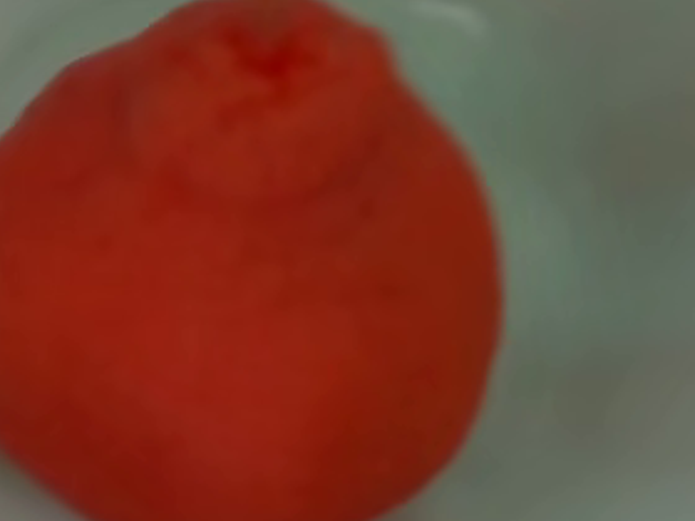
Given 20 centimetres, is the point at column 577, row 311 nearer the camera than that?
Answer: no
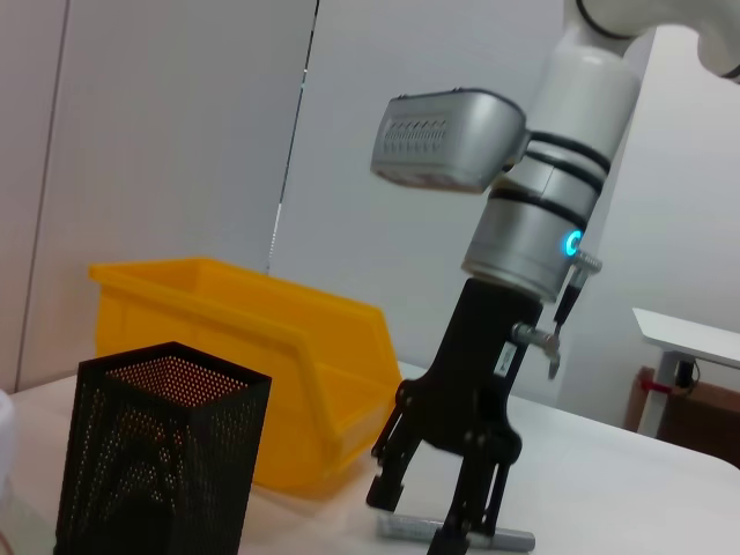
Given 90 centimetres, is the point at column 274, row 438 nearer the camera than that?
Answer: yes
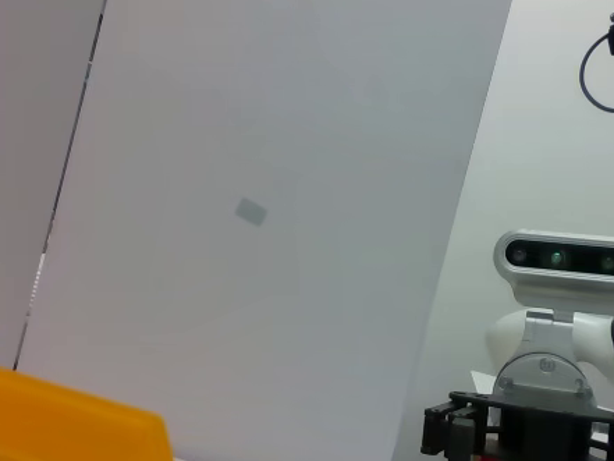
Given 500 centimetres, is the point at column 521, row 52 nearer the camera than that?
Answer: yes
